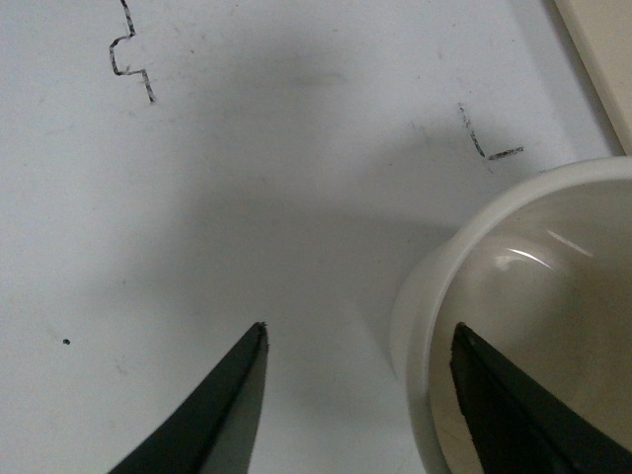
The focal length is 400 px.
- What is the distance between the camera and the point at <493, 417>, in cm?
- 8.0 centimeters
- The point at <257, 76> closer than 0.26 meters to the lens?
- yes
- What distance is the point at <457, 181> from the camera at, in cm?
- 17.1 centimeters
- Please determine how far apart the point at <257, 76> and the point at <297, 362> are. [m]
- 0.129 meters
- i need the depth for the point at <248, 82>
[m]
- 0.180 meters
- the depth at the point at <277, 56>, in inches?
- 7.2 inches
